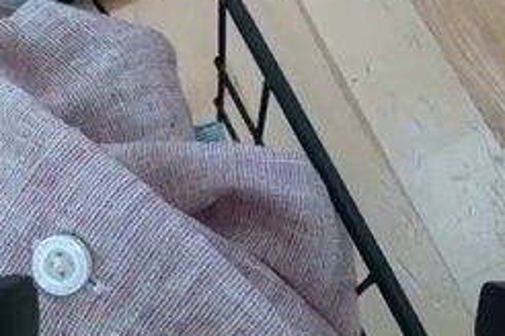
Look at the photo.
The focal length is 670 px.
To be horizontally centred in the wrist-camera photo, does the glossy white button need to move right or left? Answer: right
Is the glossy white button narrow enough for fingers limited to a 0.027m opening? Reply YES or NO. Answer: YES
